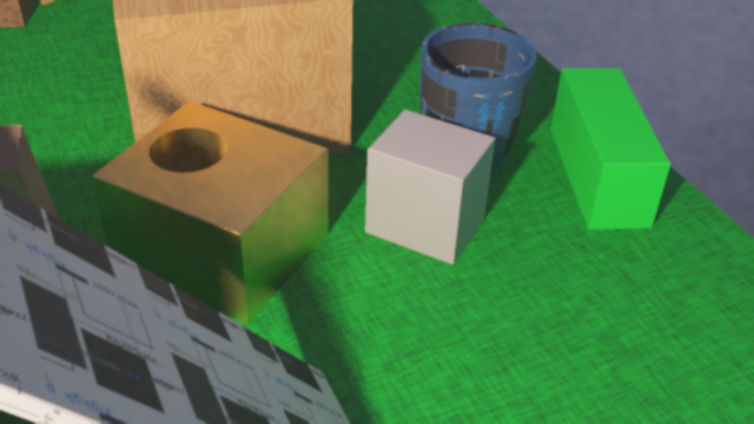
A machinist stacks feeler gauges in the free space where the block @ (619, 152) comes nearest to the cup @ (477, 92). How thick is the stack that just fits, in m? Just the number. 0.021
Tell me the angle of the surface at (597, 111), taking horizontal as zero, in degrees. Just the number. 0
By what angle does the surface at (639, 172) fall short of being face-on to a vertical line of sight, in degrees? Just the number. 90
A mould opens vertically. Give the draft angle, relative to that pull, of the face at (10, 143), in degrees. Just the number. 71
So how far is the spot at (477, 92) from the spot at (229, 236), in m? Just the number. 0.153
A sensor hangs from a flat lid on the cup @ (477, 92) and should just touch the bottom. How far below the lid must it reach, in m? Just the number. 0.057
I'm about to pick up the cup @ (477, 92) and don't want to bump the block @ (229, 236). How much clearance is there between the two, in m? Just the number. 0.078
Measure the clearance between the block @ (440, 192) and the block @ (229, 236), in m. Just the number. 0.018
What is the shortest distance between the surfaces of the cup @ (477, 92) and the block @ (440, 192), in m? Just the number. 0.025
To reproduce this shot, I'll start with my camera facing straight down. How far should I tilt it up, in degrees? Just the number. 50
